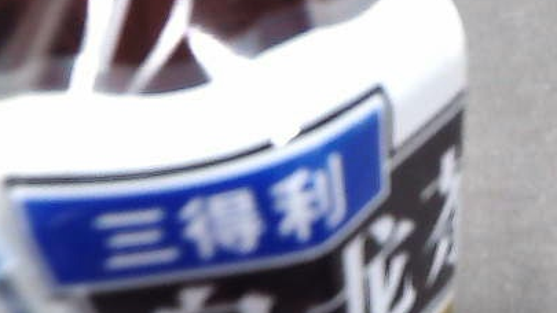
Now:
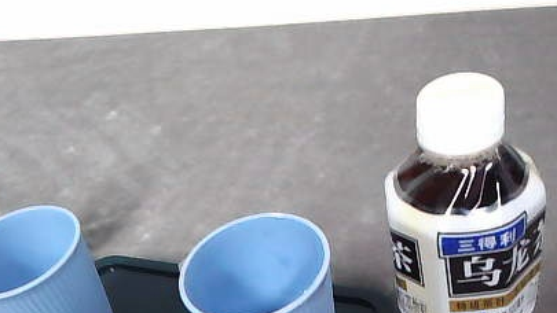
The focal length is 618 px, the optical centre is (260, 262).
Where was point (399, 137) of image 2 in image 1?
hidden
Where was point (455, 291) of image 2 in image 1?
out of view
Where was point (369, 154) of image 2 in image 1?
hidden
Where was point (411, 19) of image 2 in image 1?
hidden
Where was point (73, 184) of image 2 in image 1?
out of view
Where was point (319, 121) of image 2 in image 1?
hidden
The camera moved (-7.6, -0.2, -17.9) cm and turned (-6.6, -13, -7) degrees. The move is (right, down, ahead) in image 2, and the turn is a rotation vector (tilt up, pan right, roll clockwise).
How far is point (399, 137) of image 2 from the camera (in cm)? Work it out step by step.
Same point in image 1: hidden, so can't triangulate
Estimated depth ≈ 56.4 cm
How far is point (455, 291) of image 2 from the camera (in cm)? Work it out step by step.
Same point in image 1: out of view, so can't triangulate
Estimated depth ≈ 25.5 cm
